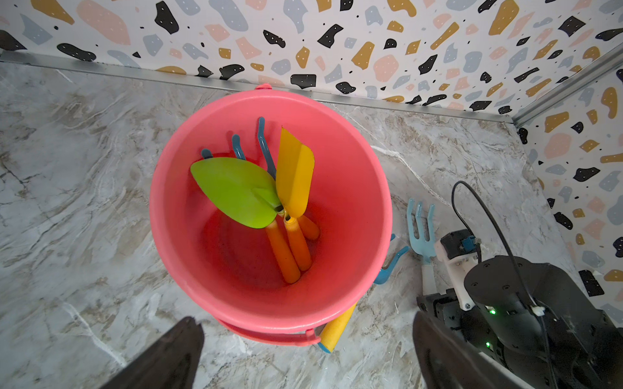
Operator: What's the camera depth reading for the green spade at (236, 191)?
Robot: 22.5 centimeters.
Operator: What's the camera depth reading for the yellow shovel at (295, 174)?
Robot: 22.1 centimeters.
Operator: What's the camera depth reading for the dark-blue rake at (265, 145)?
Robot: 25.6 centimeters.
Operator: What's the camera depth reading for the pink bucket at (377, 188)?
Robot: 22.2 centimeters.
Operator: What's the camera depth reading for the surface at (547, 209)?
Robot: 53.6 centimeters.
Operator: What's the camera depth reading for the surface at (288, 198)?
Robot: 23.8 centimeters.
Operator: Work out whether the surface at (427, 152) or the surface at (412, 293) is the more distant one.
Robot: The surface at (427, 152).
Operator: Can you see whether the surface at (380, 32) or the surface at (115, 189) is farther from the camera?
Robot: The surface at (380, 32).
